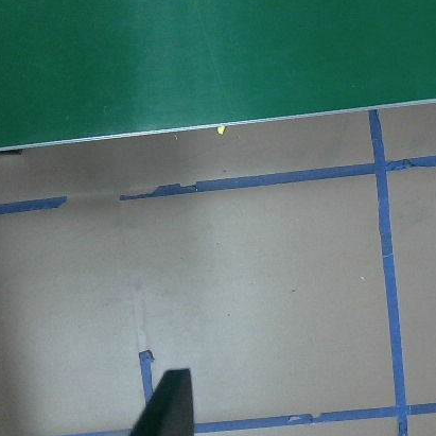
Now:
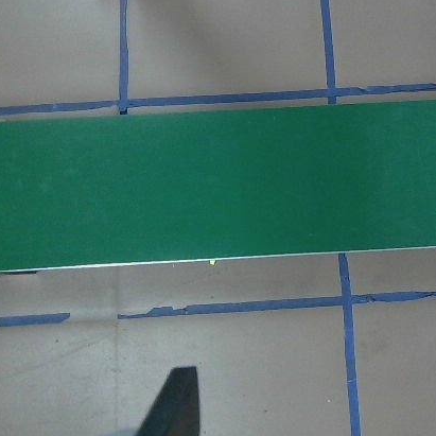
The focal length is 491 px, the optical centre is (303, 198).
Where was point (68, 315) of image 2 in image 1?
[64, 199]
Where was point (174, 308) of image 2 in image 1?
[182, 185]
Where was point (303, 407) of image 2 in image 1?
[335, 286]
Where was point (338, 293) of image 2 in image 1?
[370, 159]
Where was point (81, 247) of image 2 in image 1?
[60, 117]
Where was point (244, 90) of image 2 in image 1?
out of view
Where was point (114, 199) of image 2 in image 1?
[91, 56]
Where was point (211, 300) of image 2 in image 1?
[223, 175]
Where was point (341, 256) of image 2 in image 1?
[372, 114]
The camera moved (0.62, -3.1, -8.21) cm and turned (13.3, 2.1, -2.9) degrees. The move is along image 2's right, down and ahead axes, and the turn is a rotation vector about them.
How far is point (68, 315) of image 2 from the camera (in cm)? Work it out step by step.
Match in image 1: (64, 199)
Lens distortion: small
Without the rotation = (64, 199) rotated by (-13.3, -2.1, 2.9) degrees = (32, 303)
Shift in x = 32 − 68 = -36 px
Pixels from centre = 32 − 303 = -271 px
Depth = (focal length × move right − pixels from centre × move ahead) ÷ shift = (491 × 0.62 − (-271) × (-8.21)) ÷ (-36) = (304.42 − 2224.91) ÷ (-36) = -1920.49 ÷ (-36) = 53.3 cm
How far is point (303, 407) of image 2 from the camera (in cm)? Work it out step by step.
Match in image 1: (335, 286)
Lens distortion: small
Without the rotation = (335, 286) rotated by (-13.3, -2.1, 2.9) degrees = (311, 412)
Shift in x = 311 − 303 = 8 px, too small to triangulate
Depth by eye ≈ 52.4 cm
